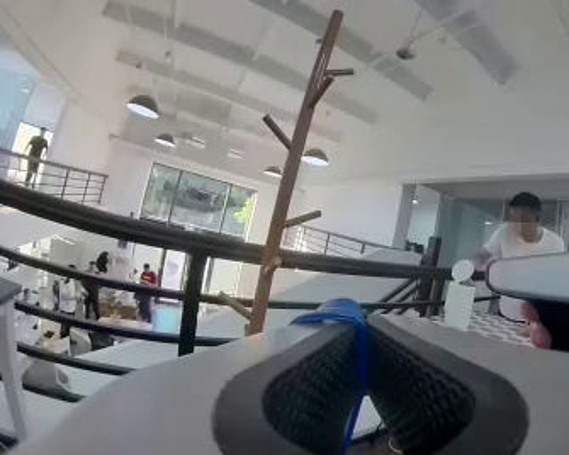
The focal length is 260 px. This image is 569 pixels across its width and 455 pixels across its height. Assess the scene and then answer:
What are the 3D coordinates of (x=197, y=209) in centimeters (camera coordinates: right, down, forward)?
(-219.8, -42.0, 668.1)

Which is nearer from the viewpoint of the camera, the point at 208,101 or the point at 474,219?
the point at 474,219

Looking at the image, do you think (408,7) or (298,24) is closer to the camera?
(408,7)

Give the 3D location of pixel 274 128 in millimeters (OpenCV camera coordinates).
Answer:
(-29, -212, 539)

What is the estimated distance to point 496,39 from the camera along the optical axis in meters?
1.79

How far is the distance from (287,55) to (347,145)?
240.2 cm

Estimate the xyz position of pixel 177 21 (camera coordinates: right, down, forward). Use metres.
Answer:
(-1.972, -3.208, 3.472)

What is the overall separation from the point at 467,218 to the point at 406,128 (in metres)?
2.48

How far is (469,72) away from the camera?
2492mm

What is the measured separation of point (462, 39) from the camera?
1.97 meters

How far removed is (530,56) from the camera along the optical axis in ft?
5.61

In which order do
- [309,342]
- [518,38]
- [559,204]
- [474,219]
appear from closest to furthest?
[309,342] → [518,38] → [559,204] → [474,219]

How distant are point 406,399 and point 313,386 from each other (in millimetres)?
33

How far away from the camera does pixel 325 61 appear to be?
0.55 m

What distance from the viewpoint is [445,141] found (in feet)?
10.79

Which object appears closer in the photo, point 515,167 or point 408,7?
point 408,7

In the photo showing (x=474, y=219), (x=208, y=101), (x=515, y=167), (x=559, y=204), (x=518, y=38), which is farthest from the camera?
(x=208, y=101)

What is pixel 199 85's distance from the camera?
15.960 ft

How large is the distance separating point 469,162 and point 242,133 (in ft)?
17.77

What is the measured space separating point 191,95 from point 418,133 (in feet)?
16.15

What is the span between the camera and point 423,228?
15.366 ft

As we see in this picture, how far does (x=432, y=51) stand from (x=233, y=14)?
114.35 inches

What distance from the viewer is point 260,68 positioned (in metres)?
4.09
